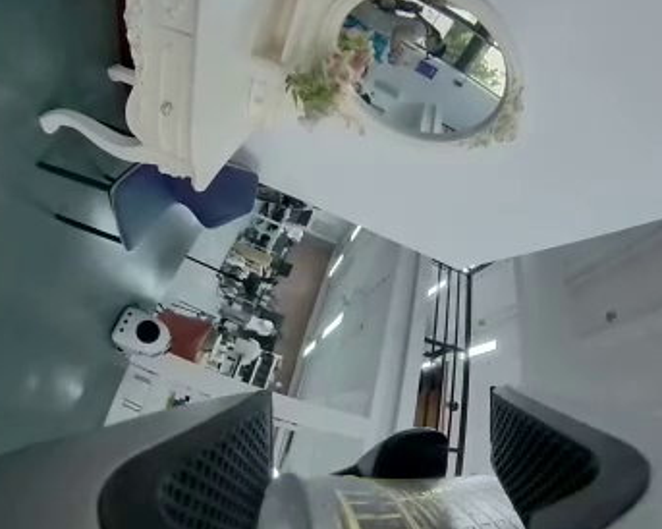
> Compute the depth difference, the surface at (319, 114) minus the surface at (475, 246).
-0.62 m.
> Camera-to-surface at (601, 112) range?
0.62 m.
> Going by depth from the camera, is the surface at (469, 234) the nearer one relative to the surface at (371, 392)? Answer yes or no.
Yes.
